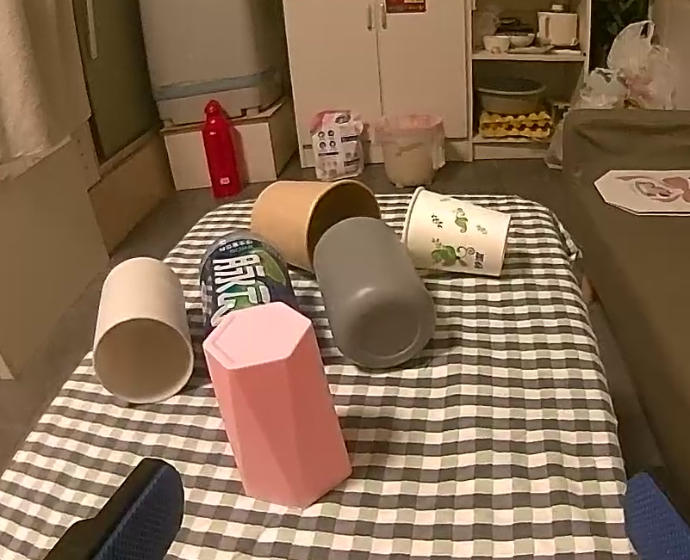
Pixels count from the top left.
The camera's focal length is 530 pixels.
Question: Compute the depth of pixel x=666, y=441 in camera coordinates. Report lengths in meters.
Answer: The distance from the camera to pixel x=666, y=441 is 0.621 meters.

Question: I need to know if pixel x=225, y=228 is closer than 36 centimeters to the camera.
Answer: no

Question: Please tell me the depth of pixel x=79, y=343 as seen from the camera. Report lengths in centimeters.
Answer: The camera sees pixel x=79, y=343 at a depth of 131.4 centimeters.

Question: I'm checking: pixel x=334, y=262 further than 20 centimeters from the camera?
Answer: yes

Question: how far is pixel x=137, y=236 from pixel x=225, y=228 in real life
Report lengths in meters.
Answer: Between pixel x=225, y=228 and pixel x=137, y=236, the distance is 1.430 meters.

